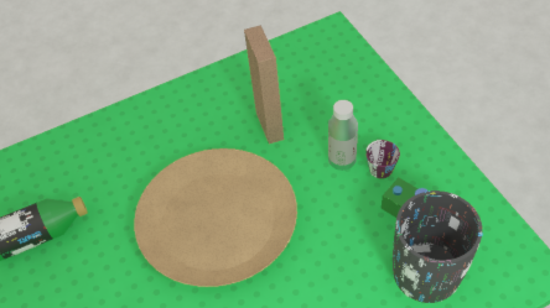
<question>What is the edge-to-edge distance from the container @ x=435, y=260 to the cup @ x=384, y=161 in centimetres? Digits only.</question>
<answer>12.2</answer>
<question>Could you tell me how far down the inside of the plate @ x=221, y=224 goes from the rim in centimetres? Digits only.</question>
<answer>2.1</answer>
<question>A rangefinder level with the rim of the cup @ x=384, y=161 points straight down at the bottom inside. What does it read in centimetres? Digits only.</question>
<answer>4.0</answer>
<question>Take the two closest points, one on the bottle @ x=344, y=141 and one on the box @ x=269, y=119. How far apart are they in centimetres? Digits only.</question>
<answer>8.7</answer>
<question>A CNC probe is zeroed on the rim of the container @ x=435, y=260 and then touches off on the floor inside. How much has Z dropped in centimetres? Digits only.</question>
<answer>13.0</answer>
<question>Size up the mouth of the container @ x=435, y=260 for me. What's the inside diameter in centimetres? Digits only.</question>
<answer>10.6</answer>
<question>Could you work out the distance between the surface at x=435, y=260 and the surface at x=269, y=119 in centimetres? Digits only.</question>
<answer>39.7</answer>
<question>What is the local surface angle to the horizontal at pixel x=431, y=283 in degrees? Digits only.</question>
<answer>88</answer>
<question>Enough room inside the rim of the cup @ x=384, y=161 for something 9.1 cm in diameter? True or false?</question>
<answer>False</answer>
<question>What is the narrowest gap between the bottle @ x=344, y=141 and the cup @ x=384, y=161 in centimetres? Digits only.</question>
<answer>1.8</answer>
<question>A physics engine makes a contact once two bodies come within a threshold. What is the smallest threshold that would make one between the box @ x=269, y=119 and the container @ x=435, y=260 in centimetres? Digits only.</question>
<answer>29.0</answer>
